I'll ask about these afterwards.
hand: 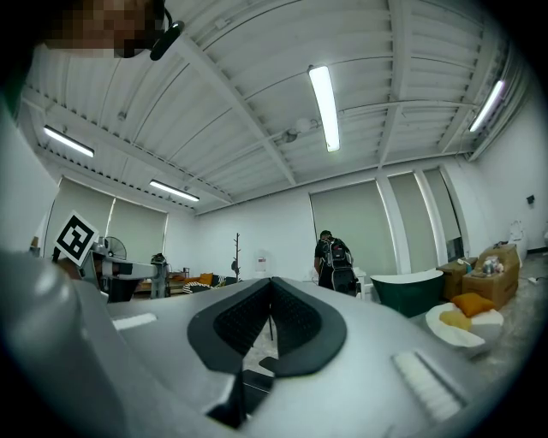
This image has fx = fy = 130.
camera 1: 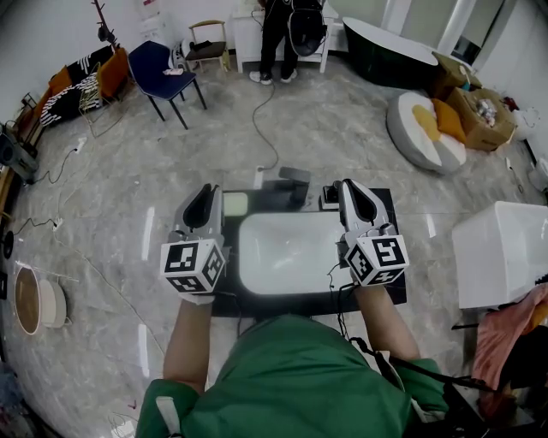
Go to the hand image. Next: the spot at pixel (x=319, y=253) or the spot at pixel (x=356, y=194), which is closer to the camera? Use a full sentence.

Of the two, the spot at pixel (x=319, y=253) and the spot at pixel (x=356, y=194), the one nearest the camera is the spot at pixel (x=319, y=253).

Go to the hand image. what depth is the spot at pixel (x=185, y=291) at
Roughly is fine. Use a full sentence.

The z-distance from the camera to the spot at pixel (x=185, y=291) is 2.9 meters.

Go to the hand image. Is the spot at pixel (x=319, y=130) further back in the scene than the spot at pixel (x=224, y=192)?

no

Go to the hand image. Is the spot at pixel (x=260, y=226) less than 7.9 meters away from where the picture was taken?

yes

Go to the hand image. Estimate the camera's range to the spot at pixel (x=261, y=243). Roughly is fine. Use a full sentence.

The depth of the spot at pixel (x=261, y=243) is 3.1 meters.

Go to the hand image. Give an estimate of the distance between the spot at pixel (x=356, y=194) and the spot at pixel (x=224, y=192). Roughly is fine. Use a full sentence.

Measured in 3D, the distance from the spot at pixel (x=356, y=194) to the spot at pixel (x=224, y=192) is 3.3 meters.

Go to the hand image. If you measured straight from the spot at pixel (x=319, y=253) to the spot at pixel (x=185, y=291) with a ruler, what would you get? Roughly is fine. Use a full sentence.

The segment joining the spot at pixel (x=319, y=253) and the spot at pixel (x=185, y=291) has a length of 3.6 meters.

